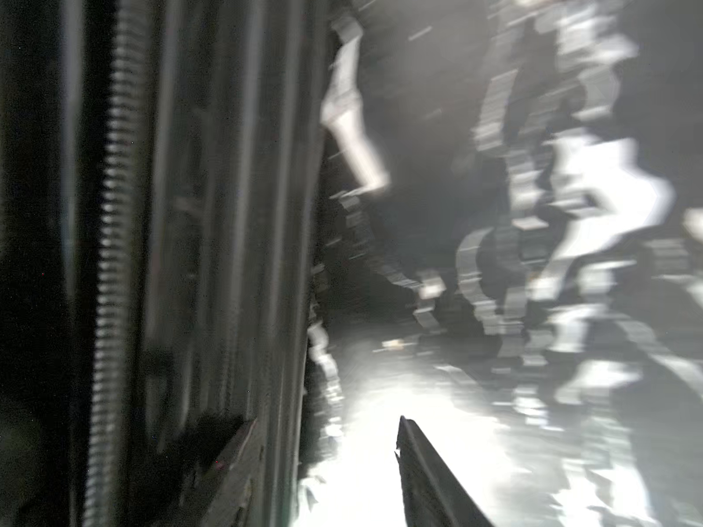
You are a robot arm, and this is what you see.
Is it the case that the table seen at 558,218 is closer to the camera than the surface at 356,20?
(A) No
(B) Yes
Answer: B
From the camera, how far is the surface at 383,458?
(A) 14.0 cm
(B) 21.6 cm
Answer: A
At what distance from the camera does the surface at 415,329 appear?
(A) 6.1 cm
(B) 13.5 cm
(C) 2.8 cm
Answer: B
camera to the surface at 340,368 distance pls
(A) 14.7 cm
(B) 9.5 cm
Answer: A
